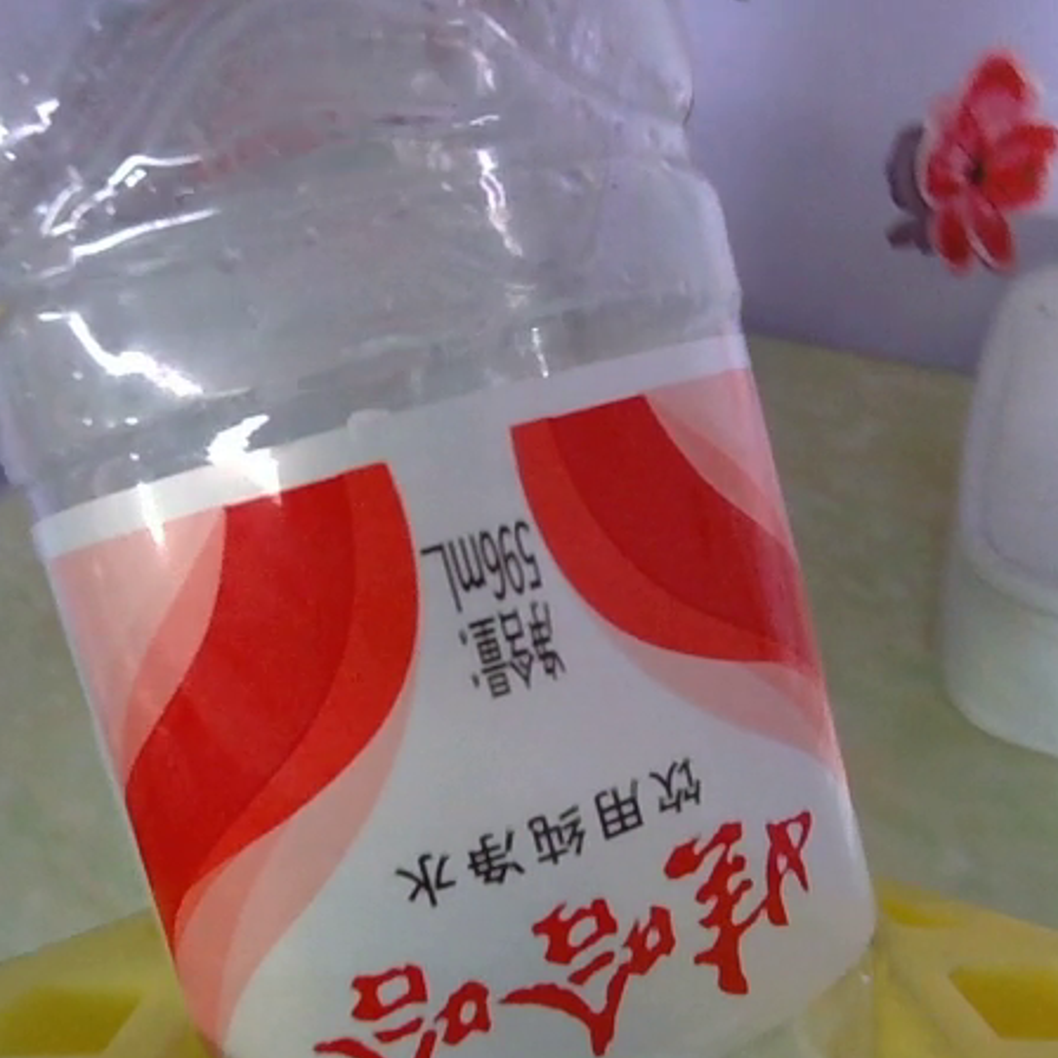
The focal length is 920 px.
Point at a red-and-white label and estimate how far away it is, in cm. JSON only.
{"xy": [454, 678], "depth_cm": 5.7}
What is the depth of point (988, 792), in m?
0.37
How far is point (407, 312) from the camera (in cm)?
5.8
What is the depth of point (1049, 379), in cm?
39.6
